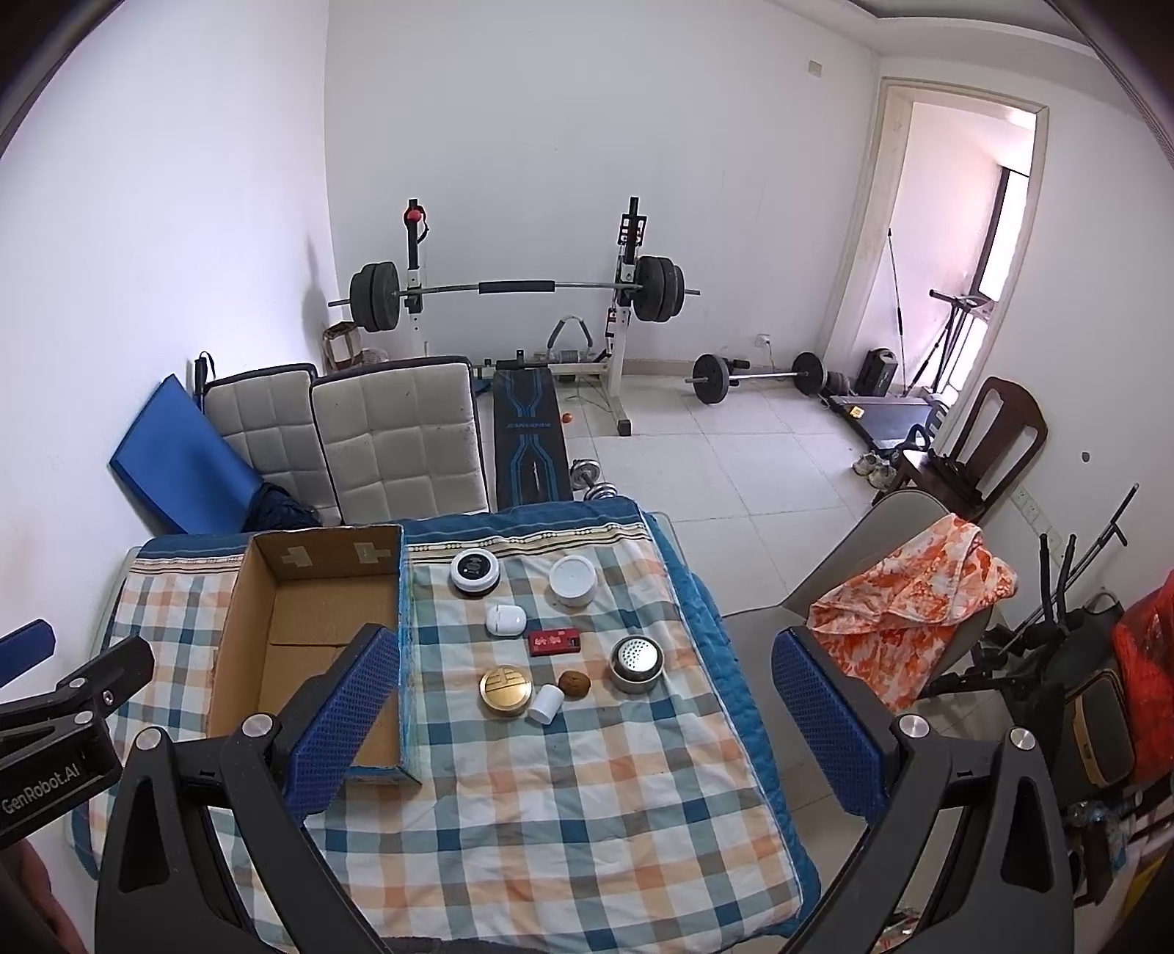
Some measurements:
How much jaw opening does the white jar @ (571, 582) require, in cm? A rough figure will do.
Best guess: 7 centimetres.
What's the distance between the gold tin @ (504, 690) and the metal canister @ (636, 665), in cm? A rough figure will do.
roughly 17 centimetres
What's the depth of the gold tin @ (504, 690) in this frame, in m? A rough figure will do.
It's roughly 0.53 metres from the lens.
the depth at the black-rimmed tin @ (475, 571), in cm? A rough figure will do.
66 centimetres or so.
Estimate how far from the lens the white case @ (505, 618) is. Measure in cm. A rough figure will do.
Estimated at 62 centimetres.
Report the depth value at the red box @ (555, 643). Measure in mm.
I'd say 599 millimetres.
